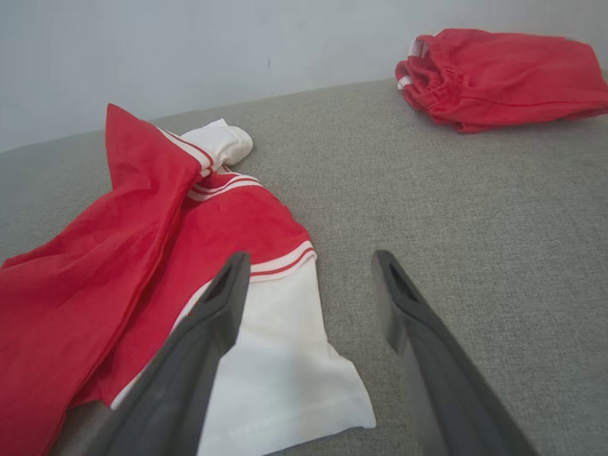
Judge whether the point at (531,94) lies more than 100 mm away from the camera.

yes

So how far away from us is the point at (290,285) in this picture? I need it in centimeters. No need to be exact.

~19 cm

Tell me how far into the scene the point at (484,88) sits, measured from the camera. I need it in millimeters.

~236 mm

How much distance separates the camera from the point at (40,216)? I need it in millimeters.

~313 mm

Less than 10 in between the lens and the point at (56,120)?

no

